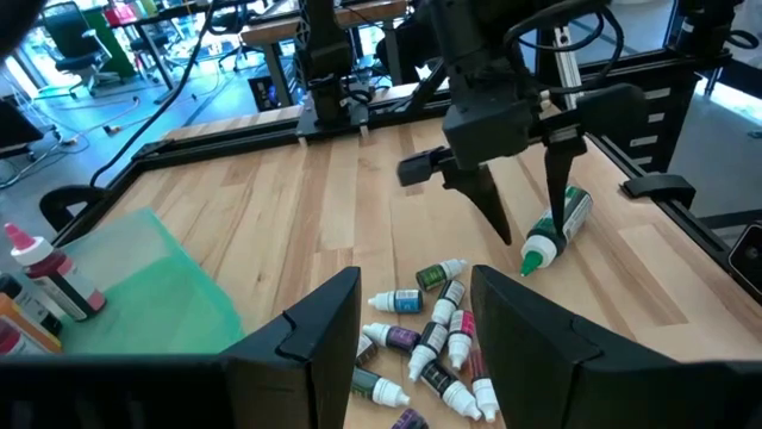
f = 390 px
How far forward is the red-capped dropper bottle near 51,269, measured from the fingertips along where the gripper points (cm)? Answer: 23.4 cm.
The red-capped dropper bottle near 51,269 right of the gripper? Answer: No
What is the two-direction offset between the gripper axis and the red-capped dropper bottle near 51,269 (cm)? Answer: 33.4 cm left, 11.9 cm down.
